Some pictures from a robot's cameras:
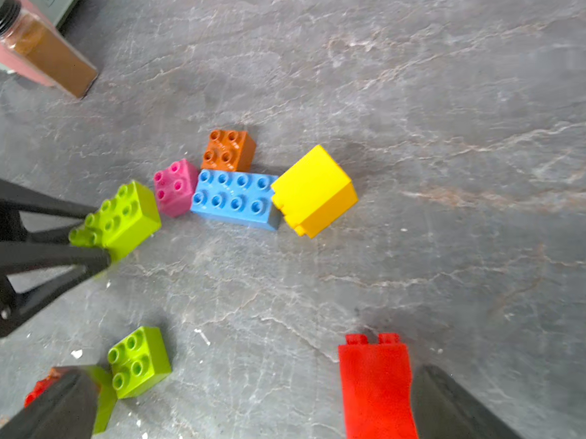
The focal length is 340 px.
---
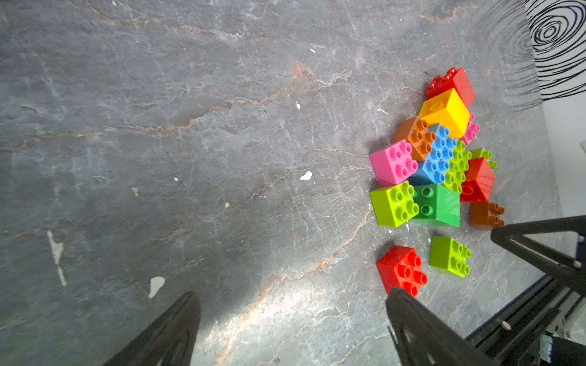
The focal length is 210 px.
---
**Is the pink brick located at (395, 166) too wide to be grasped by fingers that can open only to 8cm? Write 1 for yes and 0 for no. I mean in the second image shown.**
0

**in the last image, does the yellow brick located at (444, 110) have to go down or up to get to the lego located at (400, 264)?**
Down

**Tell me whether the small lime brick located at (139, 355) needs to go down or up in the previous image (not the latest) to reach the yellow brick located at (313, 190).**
Up

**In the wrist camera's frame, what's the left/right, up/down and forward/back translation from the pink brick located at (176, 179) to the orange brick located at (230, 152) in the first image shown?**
Right by 4.3cm, up by 1.8cm, back by 1.9cm

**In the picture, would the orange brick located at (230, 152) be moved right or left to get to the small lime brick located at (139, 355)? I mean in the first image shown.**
Left

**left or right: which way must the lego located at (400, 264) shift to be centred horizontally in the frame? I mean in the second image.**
Left

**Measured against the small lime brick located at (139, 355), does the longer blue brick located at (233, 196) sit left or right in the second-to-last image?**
Right

